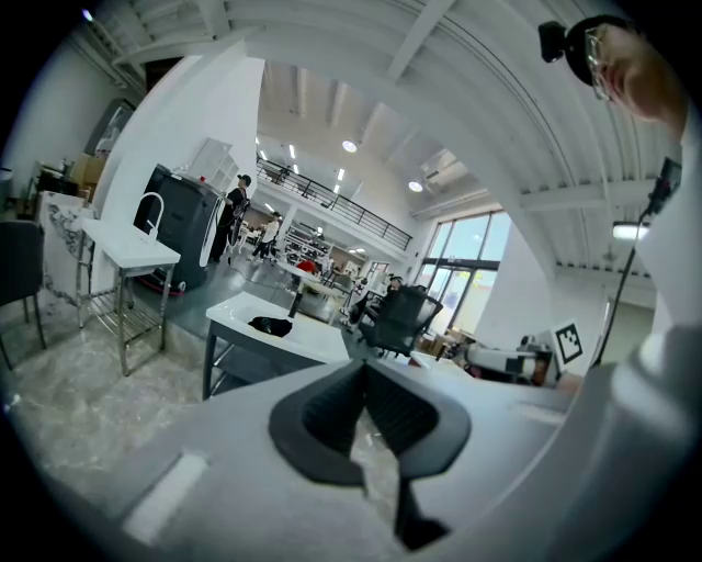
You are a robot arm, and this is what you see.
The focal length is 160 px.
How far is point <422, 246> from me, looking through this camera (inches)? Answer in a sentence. Along the camera's viewing axis, point <422, 246> is 256 inches out.
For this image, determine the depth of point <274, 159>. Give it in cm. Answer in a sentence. From where the picture was taken, point <274, 159> is about 634 centimeters away.
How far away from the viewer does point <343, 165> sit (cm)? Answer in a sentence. Point <343, 165> is at a depth of 620 centimeters.
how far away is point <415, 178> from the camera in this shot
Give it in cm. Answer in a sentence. Looking through the camera, point <415, 178> is about 610 centimeters away.
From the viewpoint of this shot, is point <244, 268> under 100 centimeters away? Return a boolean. false
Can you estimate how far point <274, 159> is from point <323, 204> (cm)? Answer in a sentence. Going straight from point <323, 204> to point <274, 159> covers 362 centimeters.
